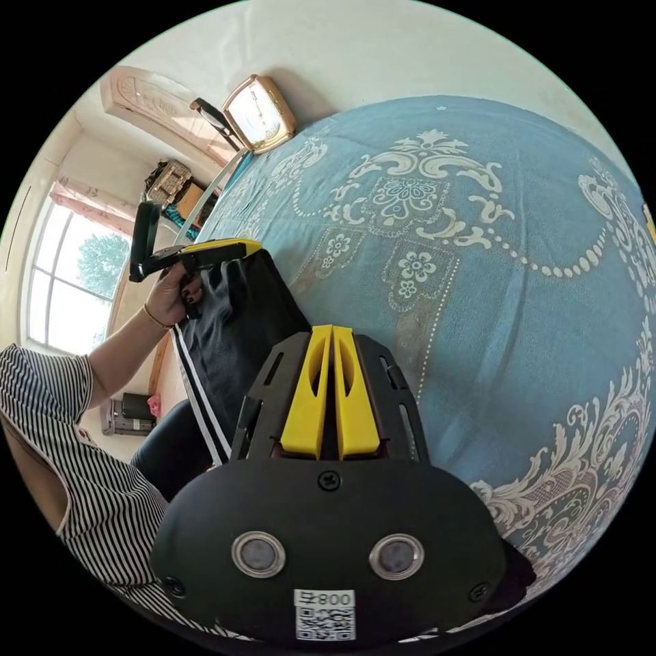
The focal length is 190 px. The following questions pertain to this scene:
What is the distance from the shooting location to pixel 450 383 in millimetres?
145

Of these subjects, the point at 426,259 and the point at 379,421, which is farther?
the point at 426,259

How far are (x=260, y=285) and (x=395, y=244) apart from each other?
214mm

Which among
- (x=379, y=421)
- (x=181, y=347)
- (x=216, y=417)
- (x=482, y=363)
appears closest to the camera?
(x=379, y=421)

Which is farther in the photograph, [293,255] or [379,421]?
[293,255]

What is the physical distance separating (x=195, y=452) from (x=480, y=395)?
22.60 inches

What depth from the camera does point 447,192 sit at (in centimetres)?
18.3

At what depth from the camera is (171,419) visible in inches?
14.39

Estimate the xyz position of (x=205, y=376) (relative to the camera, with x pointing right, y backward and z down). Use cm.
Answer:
(-25.4, -34.6, 9.1)

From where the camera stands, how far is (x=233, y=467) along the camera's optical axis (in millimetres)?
45

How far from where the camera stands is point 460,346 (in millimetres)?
148

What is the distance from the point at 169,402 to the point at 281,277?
3.039m

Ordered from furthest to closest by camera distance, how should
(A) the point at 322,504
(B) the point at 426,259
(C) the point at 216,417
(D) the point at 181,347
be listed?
(D) the point at 181,347, (C) the point at 216,417, (B) the point at 426,259, (A) the point at 322,504

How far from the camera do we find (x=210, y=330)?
37.5 cm

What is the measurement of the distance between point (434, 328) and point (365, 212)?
0.645 ft

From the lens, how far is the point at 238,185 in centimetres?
71.5

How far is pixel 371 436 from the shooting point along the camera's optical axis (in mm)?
62

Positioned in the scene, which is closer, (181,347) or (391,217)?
(391,217)

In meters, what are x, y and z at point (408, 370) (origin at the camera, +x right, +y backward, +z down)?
(0.076, -0.169, 0.035)

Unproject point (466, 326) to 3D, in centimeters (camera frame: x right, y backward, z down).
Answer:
(12.7, -14.9, -0.5)

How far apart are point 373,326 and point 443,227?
0.146 m

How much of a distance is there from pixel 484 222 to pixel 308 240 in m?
0.259

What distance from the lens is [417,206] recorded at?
0.206 meters
